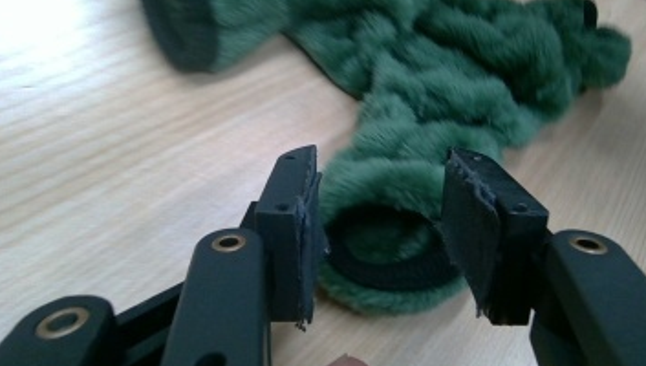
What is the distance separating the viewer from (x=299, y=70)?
0.544ft

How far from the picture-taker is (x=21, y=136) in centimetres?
11.6

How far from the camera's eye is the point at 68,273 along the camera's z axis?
3.97 inches

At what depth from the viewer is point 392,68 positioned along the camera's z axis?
16.1 cm

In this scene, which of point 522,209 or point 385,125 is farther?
point 385,125

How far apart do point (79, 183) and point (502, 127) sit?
0.495ft

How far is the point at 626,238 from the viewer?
17.3cm

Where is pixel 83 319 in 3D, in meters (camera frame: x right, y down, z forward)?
(-0.033, 0.019, 0.056)

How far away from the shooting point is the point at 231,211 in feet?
0.403

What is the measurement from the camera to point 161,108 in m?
0.135

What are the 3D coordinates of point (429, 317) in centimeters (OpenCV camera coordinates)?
(3.3, 4.2, 12.3)

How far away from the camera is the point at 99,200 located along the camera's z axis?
0.113 meters

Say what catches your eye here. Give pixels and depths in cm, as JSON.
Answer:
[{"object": "garment", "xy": [449, 55], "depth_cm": 17.6}, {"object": "black-lined cuff", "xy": [385, 271], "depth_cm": 11.7}]

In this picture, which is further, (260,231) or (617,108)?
(617,108)

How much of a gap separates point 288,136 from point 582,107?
18.6cm

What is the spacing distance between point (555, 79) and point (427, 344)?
0.131 m

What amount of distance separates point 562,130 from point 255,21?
16.6 centimetres
